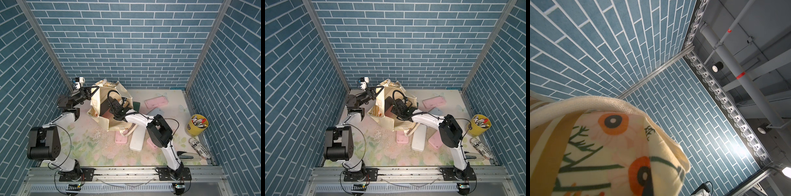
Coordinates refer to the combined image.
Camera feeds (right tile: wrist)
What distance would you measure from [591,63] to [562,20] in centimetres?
17.0

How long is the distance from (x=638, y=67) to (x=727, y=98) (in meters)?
0.688

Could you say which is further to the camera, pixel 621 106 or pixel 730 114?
pixel 730 114

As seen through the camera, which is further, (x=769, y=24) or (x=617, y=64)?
(x=769, y=24)

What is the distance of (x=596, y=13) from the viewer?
0.322 metres

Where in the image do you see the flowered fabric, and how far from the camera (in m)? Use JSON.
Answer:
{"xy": [588, 144], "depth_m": 0.079}

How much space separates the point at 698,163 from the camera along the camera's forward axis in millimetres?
761

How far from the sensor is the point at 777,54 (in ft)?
6.559

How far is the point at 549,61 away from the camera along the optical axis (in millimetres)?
340

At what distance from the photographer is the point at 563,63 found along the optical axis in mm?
371

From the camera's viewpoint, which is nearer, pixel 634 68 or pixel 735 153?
pixel 634 68

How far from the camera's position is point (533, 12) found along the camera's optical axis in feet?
0.802

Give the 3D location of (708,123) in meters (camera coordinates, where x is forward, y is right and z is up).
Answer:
(0.815, 0.354, -0.177)

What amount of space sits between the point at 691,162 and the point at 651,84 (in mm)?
616

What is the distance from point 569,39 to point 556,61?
8.9 cm

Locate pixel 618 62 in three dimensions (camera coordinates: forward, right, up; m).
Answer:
(0.545, -0.208, 0.161)

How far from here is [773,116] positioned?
6.269 feet

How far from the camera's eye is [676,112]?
82.7cm
